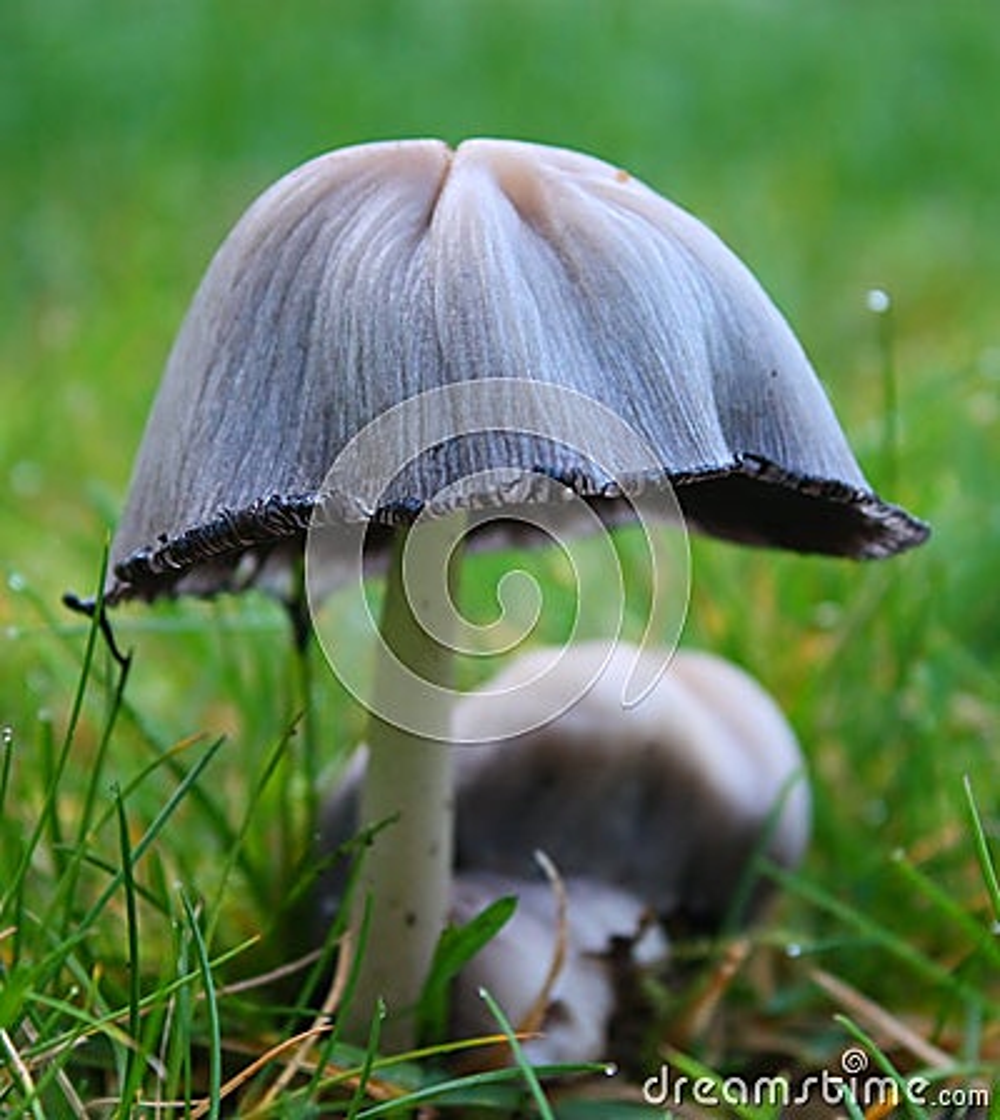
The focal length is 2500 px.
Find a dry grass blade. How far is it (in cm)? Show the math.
Position in the image: (558, 948)
Endpoints: (536, 1033), (553, 863)
Size in the image = √((553 − 536)² + (1033 − 863)²) = 171 px
Actual size ≈ 1.3 cm
Distance from the camera = focal length × actual size / size in the image = 2500 × 1.3 / 171 = 19.0 cm
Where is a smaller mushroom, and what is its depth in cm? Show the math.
Position in the image: (606, 823)
Endpoints: (456, 1033), (746, 673)
Size in the image = √((746 − 456)² + (1033 − 673)²) = 462 px
Actual size ≈ 3.9 cm
Distance from the camera = focal length × actual size / size in the image = 2500 × 3.9 / 462 = 21.1 cm
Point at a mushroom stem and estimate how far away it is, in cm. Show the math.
Position in the image: (406, 783)
Endpoints: (391, 1043), (426, 523)
Size in the image = √((426 − 391)² + (1043 − 523)²) = 521 px
Actual size ≈ 4.0 cm
Distance from the camera = focal length × actual size / size in the image = 2500 × 4.0 / 521 = 19.2 cm
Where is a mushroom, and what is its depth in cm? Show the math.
Position in the image: (526, 351)
Endpoints: (91, 606), (743, 268)
Size in the image = √((743 − 91)² + (606 − 268)²) = 734 px
Actual size ≈ 4.9 cm
Distance from the camera = focal length × actual size / size in the image = 2500 × 4.9 / 734 = 16.7 cm
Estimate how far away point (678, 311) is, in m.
0.17
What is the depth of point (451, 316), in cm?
16.2
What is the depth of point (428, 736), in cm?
19.0
